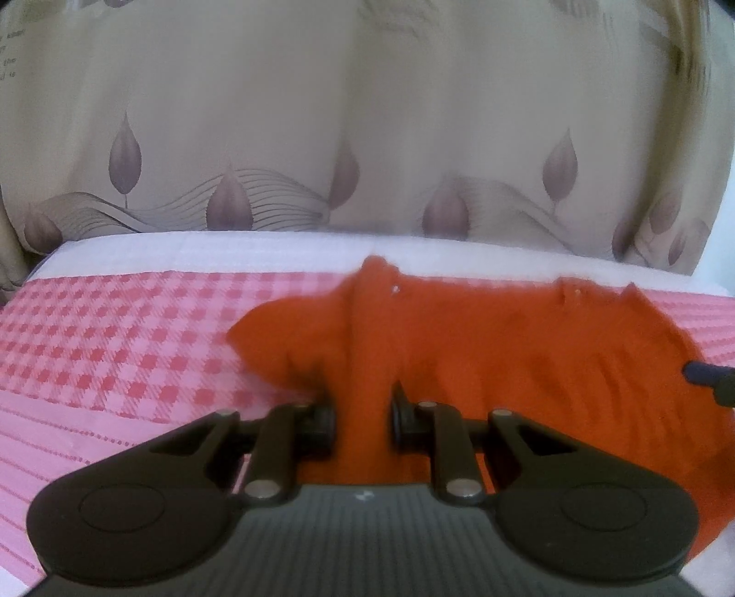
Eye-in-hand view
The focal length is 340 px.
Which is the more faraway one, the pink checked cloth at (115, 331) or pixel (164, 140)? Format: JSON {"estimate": "pixel (164, 140)"}
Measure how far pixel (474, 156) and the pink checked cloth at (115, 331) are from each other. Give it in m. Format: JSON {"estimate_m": 0.367}
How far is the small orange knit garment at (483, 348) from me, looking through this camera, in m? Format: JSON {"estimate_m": 0.208}
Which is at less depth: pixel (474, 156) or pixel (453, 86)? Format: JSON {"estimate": "pixel (453, 86)"}
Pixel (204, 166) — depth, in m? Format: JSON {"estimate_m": 0.321}
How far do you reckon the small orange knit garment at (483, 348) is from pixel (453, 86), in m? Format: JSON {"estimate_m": 0.250}
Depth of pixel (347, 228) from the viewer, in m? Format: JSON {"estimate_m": 0.358}
